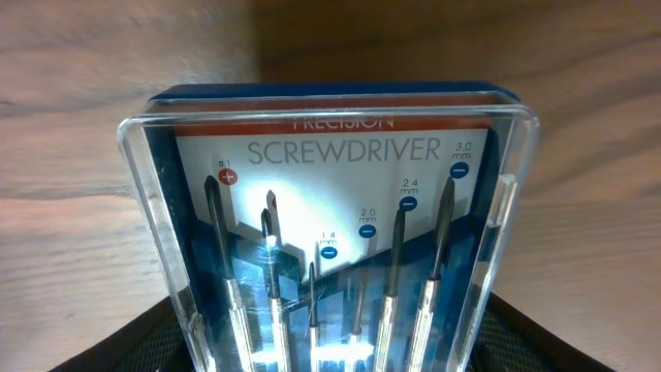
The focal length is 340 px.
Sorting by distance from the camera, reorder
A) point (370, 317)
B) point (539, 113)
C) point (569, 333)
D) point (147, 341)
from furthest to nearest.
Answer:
point (569, 333) > point (539, 113) > point (370, 317) > point (147, 341)

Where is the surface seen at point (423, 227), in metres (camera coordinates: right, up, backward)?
(0.023, -0.010, -0.080)

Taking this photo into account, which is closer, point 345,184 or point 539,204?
point 345,184

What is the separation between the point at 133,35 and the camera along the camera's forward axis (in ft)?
0.317

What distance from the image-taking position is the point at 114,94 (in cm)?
10.4

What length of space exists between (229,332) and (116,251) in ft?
0.240

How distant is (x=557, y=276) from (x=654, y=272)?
45mm

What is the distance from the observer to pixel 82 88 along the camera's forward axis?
0.103 meters

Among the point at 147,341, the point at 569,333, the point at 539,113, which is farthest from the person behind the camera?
the point at 569,333

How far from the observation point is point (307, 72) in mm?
104

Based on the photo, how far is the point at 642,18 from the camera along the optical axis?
10.0cm

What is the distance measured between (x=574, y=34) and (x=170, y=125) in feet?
0.385

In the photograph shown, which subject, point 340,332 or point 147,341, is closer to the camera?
point 147,341

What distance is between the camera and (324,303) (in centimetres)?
8.9

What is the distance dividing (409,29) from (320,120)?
52 mm

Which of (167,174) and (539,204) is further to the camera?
(539,204)

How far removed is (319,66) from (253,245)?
0.189 feet

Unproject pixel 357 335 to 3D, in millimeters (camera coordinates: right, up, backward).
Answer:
(9, -43, -95)

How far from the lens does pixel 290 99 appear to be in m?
0.066

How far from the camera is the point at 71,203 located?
0.122 m

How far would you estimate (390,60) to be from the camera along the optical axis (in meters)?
0.103

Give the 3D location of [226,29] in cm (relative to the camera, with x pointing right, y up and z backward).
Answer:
(-2.9, 4.5, -9.7)

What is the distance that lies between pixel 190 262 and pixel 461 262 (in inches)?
2.59
